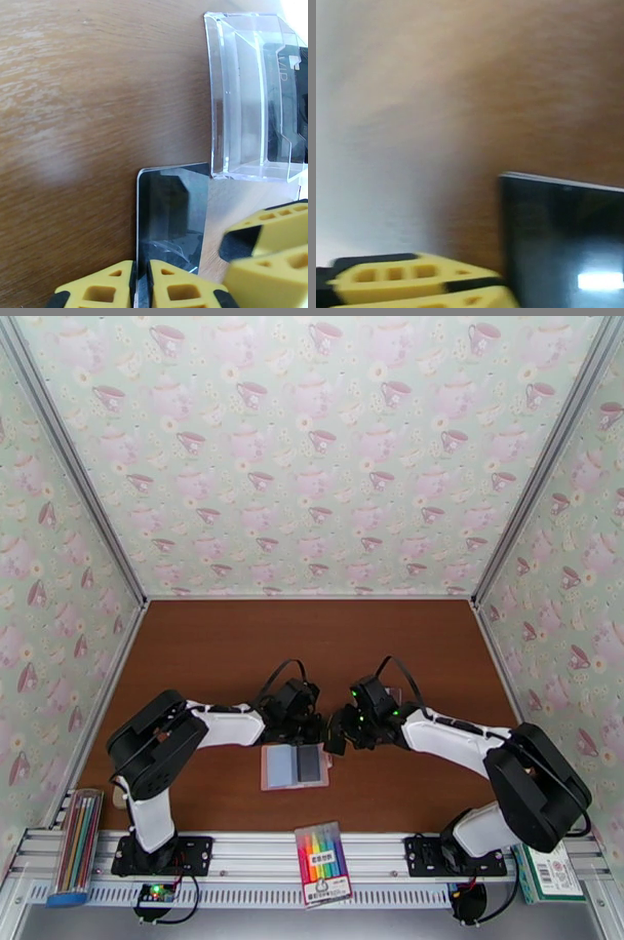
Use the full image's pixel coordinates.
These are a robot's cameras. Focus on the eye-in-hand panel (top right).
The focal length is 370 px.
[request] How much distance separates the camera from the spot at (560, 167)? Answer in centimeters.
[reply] 10.0 cm
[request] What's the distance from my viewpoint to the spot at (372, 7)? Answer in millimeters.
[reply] 140 mm
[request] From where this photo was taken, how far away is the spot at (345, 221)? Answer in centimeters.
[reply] 21.0 cm
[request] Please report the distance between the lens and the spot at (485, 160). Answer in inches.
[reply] 4.7 in
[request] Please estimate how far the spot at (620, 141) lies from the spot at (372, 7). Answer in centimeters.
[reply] 11.3 cm
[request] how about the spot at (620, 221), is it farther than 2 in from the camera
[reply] yes
